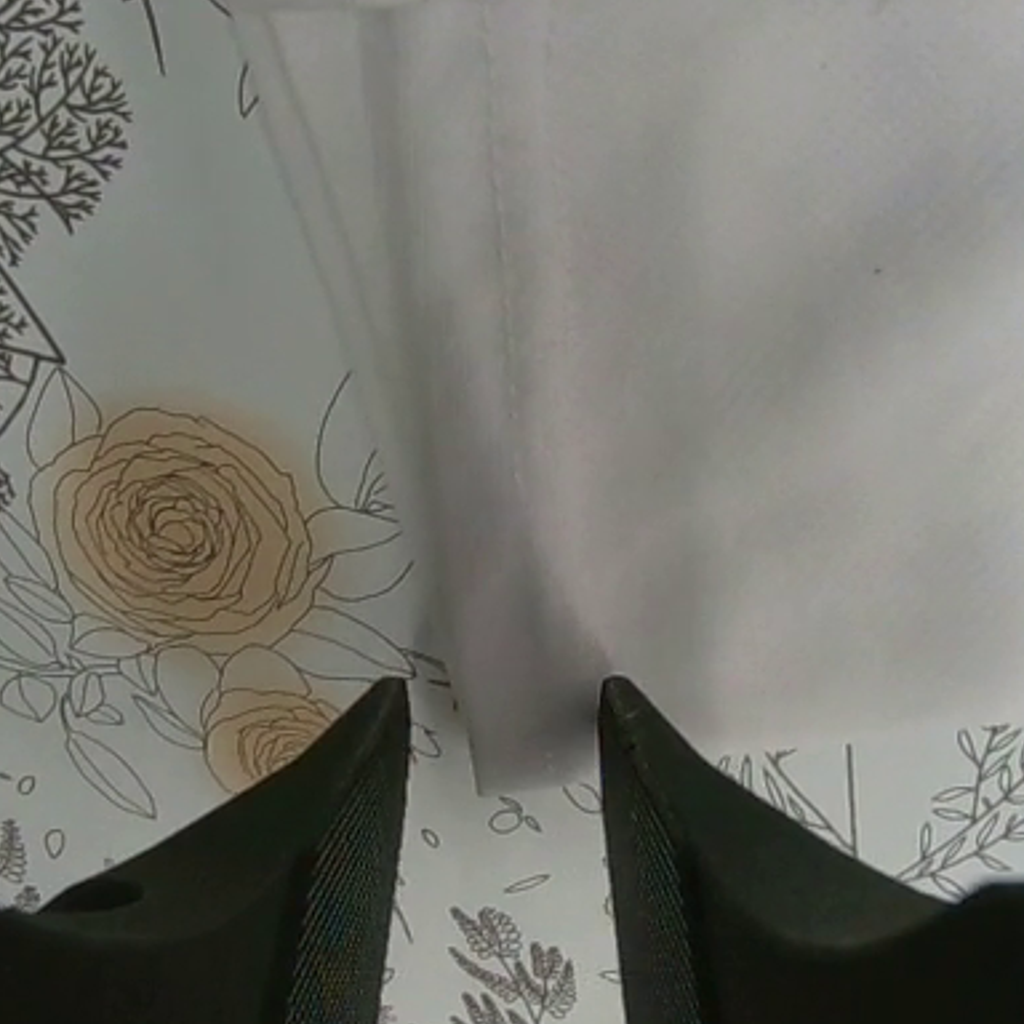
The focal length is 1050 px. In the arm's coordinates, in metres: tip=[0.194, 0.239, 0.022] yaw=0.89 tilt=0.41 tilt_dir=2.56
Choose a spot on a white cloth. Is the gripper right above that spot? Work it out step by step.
White cloth: at (849, 300)
Where the gripper would land: (503, 667)
Gap right in the image: about 0.043 m
Gap up in the image: about 0.055 m
Image right, in the arm's axes = (cos(yaw), sin(yaw)) = (cos(0.89), sin(0.89)) = (0.629, 0.777)
Image up, in the arm's axes = (-sin(yaw), cos(yaw)) = (-0.777, 0.629)
Move = gap right * image right + gap up * image up = 0.043 * (0.629, 0.777) + 0.055 * (-0.777, 0.629) = (-0.016, 0.068) m
Target = tip + move = (0.194, 0.239) + (-0.016, 0.068) = (0.178, 0.307) m
Length of the move = sqrt((-0.016)^2 + 0.068^2) = 0.070 m
Lined up (within 0.02 m)? 0.070 >= 0.02, so no
